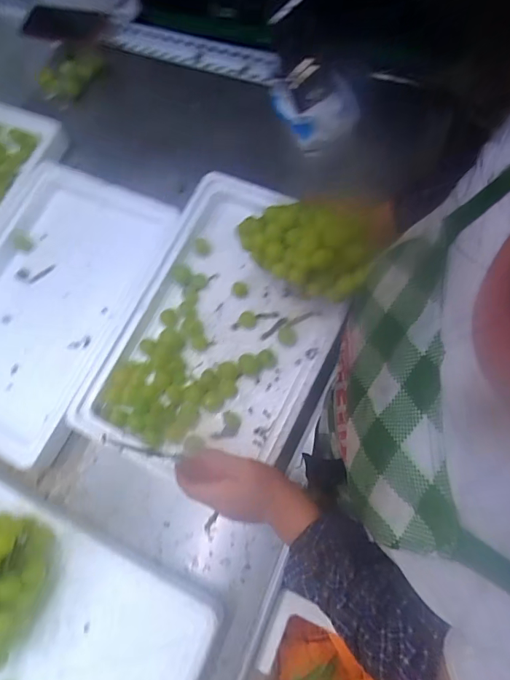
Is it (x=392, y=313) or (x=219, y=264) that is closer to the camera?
(x=392, y=313)

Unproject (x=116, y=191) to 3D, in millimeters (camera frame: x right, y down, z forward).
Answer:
(-229, -245, 706)

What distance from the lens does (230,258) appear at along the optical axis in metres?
0.661

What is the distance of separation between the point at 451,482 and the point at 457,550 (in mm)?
36

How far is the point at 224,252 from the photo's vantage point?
0.662m

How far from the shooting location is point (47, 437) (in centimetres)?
60.0

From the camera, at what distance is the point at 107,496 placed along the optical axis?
1.963 ft

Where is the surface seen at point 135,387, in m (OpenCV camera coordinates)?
(-0.174, 0.070, 0.627)

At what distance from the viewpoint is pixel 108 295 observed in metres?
0.673

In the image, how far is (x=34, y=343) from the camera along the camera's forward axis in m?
0.685

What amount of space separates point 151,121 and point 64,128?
15.8 cm

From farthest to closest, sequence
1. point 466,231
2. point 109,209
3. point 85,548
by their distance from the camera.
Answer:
point 109,209 > point 85,548 > point 466,231

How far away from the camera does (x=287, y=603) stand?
545 mm

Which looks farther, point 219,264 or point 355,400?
point 219,264

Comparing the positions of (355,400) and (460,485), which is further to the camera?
(355,400)

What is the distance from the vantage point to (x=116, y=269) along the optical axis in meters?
0.685

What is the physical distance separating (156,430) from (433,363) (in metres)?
0.410

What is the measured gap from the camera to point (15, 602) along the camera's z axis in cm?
49.9

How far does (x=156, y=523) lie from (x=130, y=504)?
45 mm

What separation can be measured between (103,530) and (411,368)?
48.4cm

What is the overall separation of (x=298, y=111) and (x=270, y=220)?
0.981 feet

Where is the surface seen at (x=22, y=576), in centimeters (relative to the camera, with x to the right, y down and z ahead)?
(-27.6, 28.2, 50.9)

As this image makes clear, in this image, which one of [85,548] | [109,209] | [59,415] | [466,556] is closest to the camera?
[466,556]
